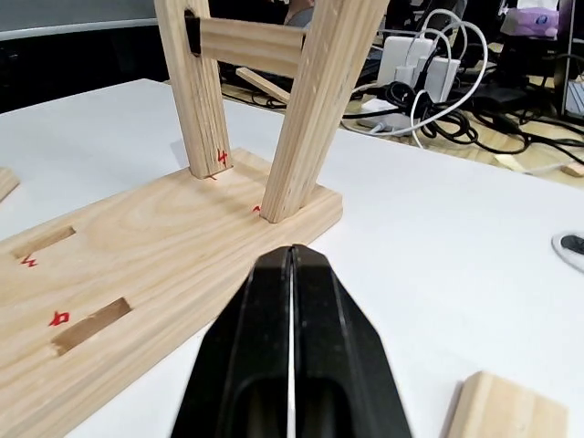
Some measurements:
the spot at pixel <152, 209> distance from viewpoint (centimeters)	21
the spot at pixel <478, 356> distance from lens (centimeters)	16
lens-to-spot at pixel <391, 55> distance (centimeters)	48
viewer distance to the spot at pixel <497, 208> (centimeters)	26
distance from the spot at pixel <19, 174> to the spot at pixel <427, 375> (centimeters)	42
